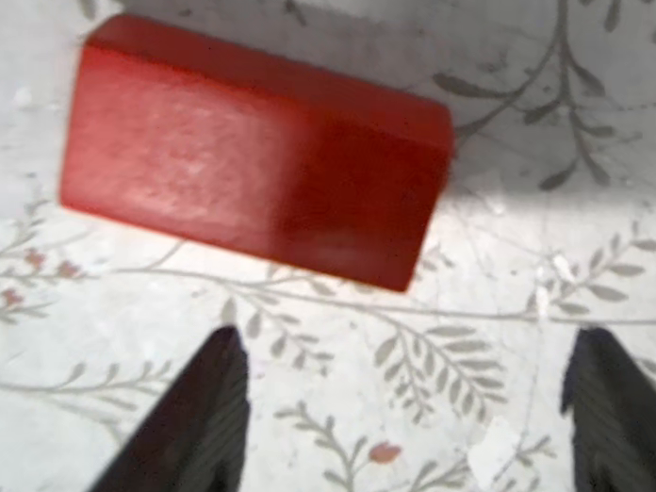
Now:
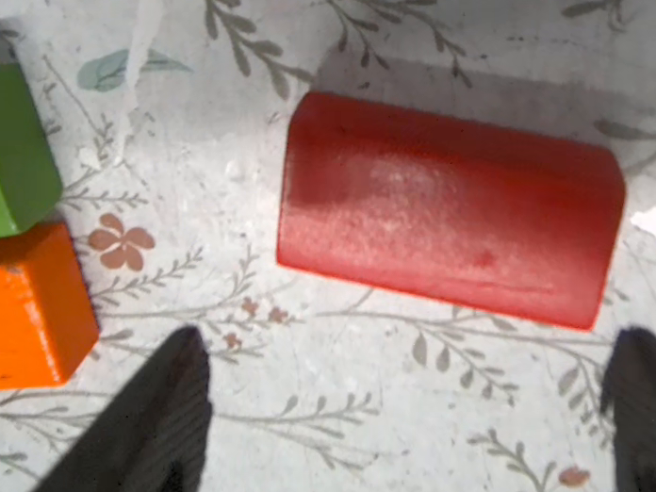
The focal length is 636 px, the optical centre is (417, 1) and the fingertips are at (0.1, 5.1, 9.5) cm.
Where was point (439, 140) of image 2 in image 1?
[265, 81]
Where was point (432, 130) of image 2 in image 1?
[259, 70]
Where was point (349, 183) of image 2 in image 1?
[153, 118]
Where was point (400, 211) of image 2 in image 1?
[205, 151]
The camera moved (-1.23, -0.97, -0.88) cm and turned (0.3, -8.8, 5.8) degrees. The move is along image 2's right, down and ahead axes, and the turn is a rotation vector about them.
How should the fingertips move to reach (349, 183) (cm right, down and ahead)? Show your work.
Same point in image 1: (153, 118)
Lens distortion: small
Corrected for the turn = (153, 118) rotated by (-0.3, 8.8, -5.8) degrees = (274, 136)
Disparity in x = 274 - 349 = -75 px
Pixels from centre = 274 - 417 = -143 px
Depth = (focal length * move right - pixels from centre * move ahead) / disparity = (636 * (-1.23) - (-143) * (-0.88)) / (-75) = (-782.28 - 125.84) / (-75) = -908.12 / (-75) = 12.1 cm
Right of the camera ~ -1.3 cm
Down from the camera ~ 3.2 cm
Offset = (right, down, depth) - fingertips = (-1.3, 3.2, 12.1) - (0.1, 5.1, 9.5) = (-1.4, -1.9, 2.6) cm
Between the fingers? no
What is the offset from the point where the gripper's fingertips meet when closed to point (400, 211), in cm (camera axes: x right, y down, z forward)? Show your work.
Same point in image 1: (205, 151)
Lens distortion: small
Corrected for the turn = (205, 151) rotated by (-0.3, 8.8, -5.8) degrees = (324, 164)
Disparity in x = 324 - 400 = -76 px
Pixels from centre = 324 - 417 = -93 px
Depth = (focal length * move right - pixels from centre * move ahead) / disparity = (636 * (-1.23) - (-93) * (-0.88)) / (-76) = (-782.28 - 81.84) / (-76) = -864.12 / (-76) = 11.4 cm
Right of the camera ~ -0.3 cm
Down from the camera ~ 3.5 cm
Offset = (right, down, depth) - fingertips = (-0.3, 3.5, 11.4) - (0.1, 5.1, 9.5) = (-0.4, -1.6, 1.9) cm
Between the fingers? no
